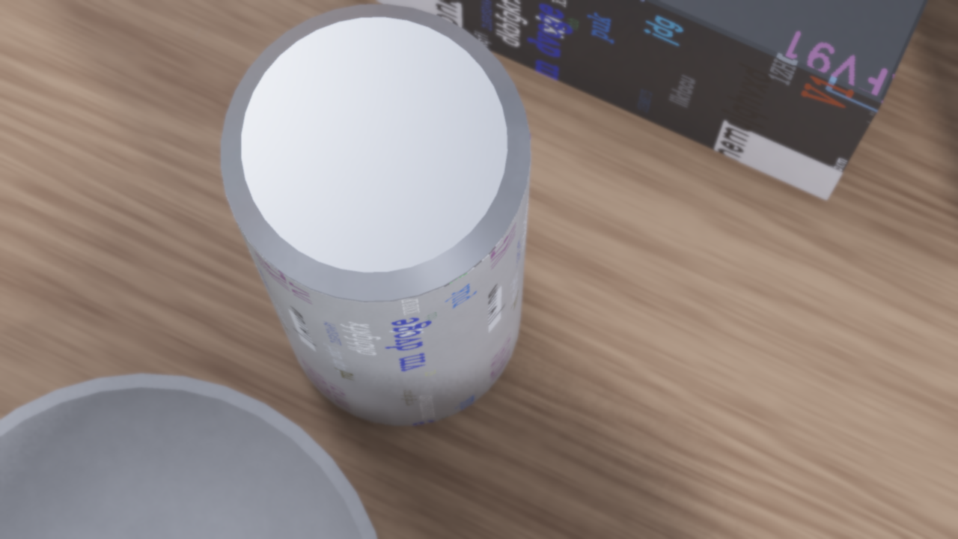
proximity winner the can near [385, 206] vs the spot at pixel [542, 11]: the can near [385, 206]
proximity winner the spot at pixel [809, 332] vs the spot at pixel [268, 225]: the spot at pixel [268, 225]
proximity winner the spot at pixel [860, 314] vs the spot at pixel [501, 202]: the spot at pixel [501, 202]
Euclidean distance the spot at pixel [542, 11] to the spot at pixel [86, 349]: 13.0 centimetres
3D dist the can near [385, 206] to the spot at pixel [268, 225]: 2.0 centimetres
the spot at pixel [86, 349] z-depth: 48.9 centimetres
